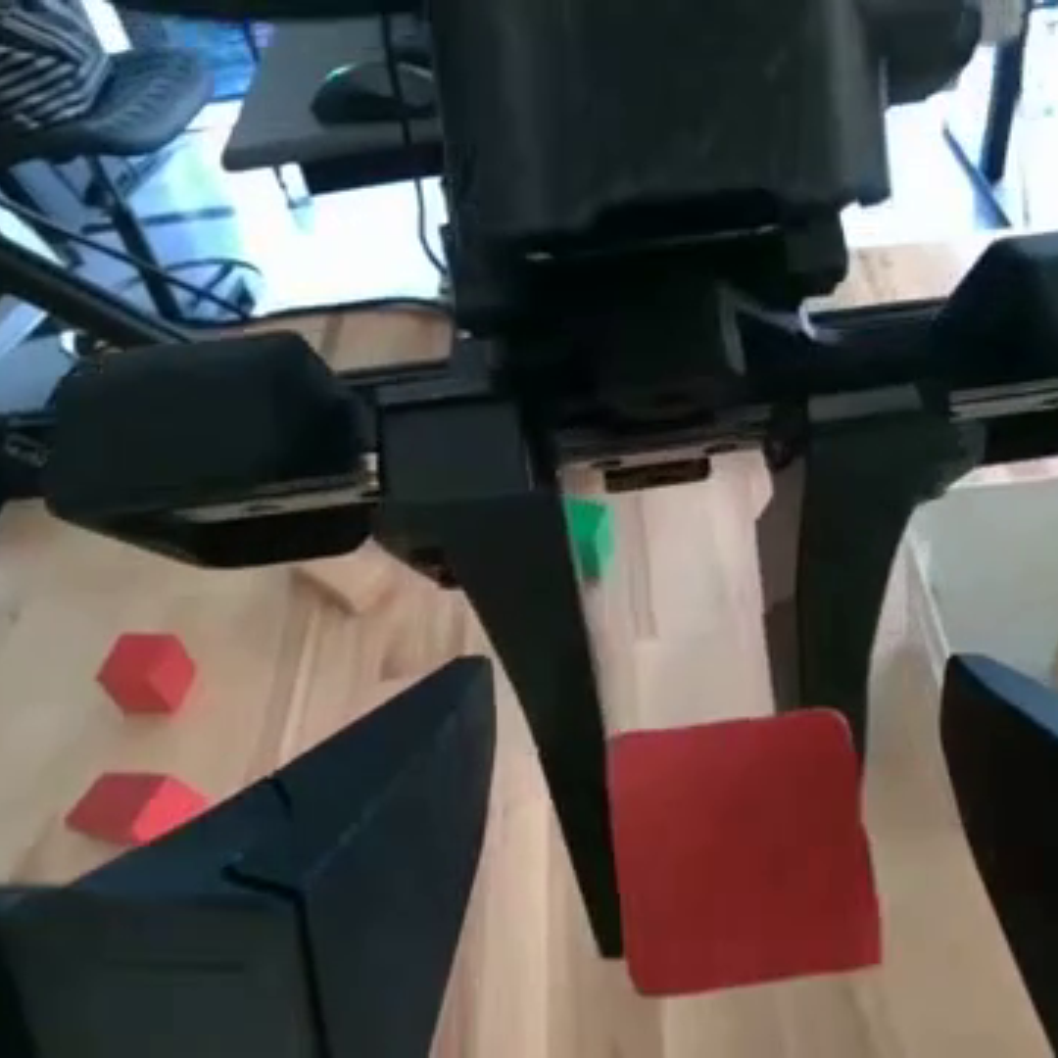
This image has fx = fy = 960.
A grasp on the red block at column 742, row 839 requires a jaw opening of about 33 mm.
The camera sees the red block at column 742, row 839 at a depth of 124 mm.
